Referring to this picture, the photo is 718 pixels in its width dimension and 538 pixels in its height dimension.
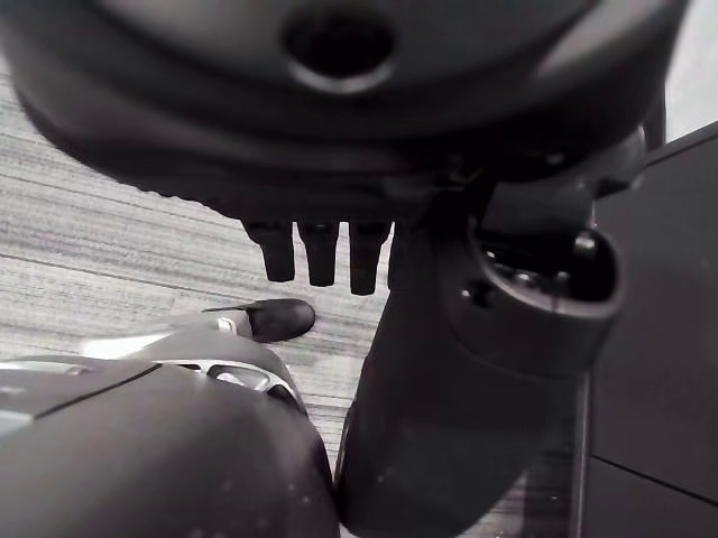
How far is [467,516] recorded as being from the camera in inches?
4.30

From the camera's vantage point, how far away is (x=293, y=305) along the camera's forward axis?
1.926 feet

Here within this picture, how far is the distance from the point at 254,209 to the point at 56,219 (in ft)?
2.08

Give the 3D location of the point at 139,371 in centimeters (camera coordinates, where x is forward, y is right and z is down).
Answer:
(11.6, -7.5, 3.1)

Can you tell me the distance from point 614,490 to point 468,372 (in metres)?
0.50

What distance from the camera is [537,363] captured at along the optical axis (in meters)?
0.06

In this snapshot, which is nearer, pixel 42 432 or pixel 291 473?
pixel 42 432

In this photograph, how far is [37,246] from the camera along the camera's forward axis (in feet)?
1.68

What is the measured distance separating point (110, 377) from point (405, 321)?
0.10 meters

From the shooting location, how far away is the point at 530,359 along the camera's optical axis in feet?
0.21

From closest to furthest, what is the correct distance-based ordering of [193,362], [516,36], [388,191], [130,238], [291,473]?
[516,36]
[388,191]
[291,473]
[193,362]
[130,238]

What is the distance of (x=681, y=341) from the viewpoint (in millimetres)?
360

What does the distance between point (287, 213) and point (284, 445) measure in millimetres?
76

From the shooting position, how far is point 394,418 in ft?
0.30

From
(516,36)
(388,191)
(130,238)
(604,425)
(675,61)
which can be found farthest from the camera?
(675,61)

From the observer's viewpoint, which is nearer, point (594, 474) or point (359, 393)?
point (359, 393)

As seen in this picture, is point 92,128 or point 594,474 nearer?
point 92,128

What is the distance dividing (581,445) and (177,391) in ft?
1.78

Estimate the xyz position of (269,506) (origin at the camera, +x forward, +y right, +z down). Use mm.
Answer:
(86, -22, 57)

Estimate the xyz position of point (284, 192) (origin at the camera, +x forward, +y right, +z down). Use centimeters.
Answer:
(6.4, -1.4, -1.7)

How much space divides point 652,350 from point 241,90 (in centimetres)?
50.5

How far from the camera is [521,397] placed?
0.239 feet

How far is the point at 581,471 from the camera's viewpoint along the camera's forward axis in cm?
45.4
